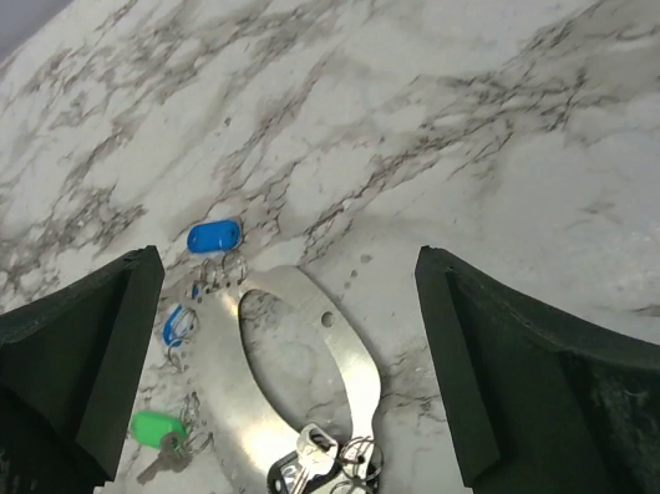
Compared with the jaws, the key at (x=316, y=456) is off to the right.
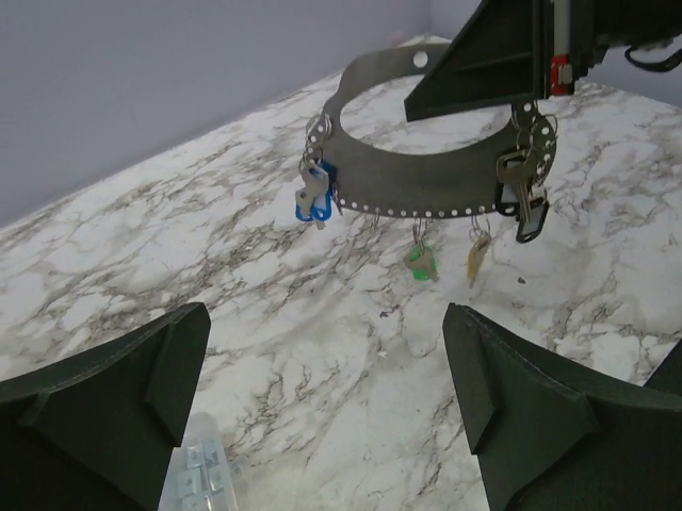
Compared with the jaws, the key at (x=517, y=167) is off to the right.
